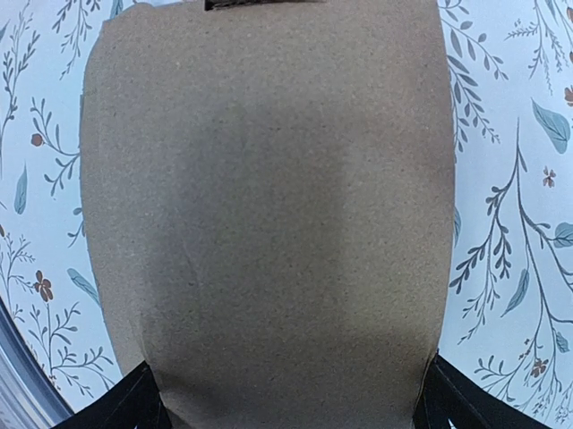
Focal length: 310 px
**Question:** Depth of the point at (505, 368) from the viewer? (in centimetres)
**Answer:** Approx. 13.4cm.

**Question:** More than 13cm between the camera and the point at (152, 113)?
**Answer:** No.

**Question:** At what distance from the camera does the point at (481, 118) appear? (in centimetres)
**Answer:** Approx. 11.3cm.

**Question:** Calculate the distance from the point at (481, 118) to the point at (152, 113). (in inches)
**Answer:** Approx. 5.1in.

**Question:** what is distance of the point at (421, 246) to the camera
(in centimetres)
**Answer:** Approx. 7.2cm.

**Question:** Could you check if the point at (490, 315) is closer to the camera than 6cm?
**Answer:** No.

